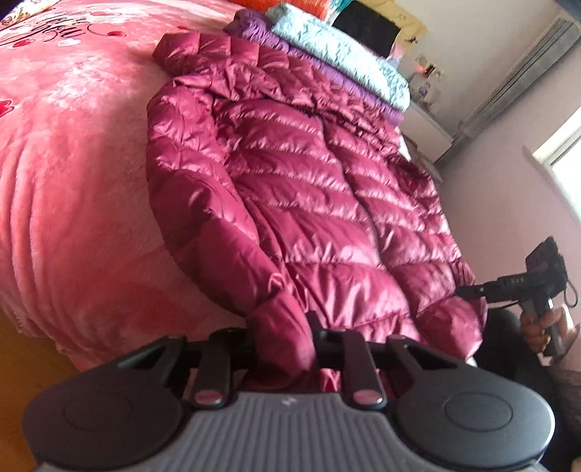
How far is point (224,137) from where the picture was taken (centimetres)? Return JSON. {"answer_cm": 25.5}
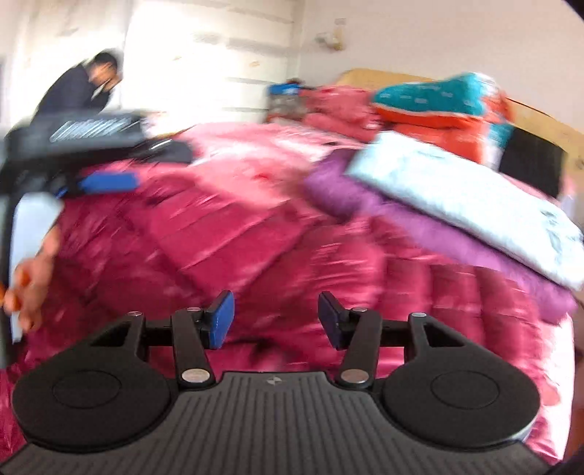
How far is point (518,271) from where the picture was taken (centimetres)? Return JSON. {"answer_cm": 28.1}
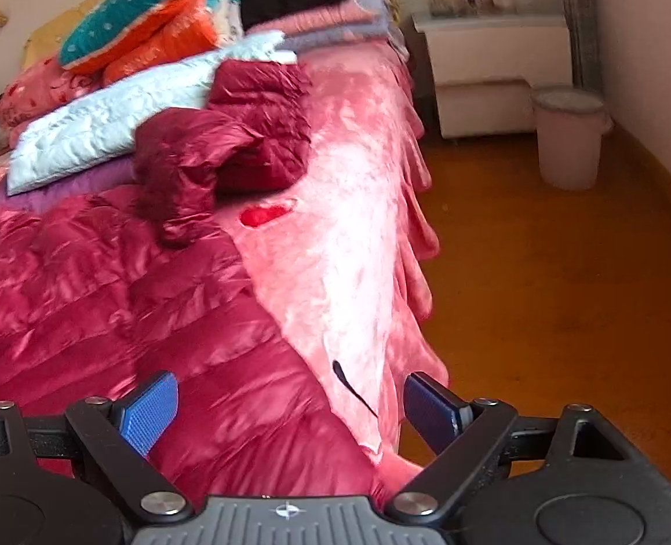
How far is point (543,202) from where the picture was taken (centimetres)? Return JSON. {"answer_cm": 115.9}
